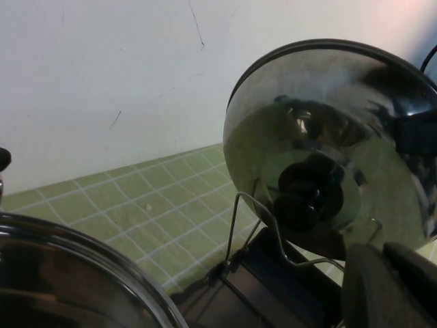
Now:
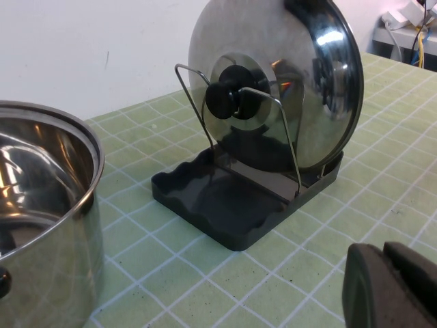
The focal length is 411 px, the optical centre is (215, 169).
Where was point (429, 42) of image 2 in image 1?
hidden
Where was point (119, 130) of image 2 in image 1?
[110, 205]
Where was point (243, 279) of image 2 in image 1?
out of view
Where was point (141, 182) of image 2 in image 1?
hidden
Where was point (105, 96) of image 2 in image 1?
[99, 159]
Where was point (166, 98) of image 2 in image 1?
[157, 166]
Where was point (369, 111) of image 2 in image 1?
hidden
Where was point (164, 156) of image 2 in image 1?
[164, 257]
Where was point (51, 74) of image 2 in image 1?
[53, 134]
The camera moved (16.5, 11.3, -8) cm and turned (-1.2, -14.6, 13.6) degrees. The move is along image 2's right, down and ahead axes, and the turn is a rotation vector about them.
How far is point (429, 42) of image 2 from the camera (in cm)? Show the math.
Match in image 1: hidden, so can't triangulate
Depth ~ 118.6 cm
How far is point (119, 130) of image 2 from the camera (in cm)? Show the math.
Match in image 1: (110, 205)
Lens distortion: small
Without the rotation = (110, 205) rotated by (1.2, 14.6, -13.6) degrees = (226, 206)
Disparity in x = 226 - 119 = 107 px
Pixels from centre = 226 - 215 = 11 px
Depth = (focal length * move right - pixels from centre * move ahead) / disparity = (411 * 16.5 - 11 * (-8)) / 107 = (6781.5 - (-88)) / 107 = 6869.5 / 107 = 64.2 cm
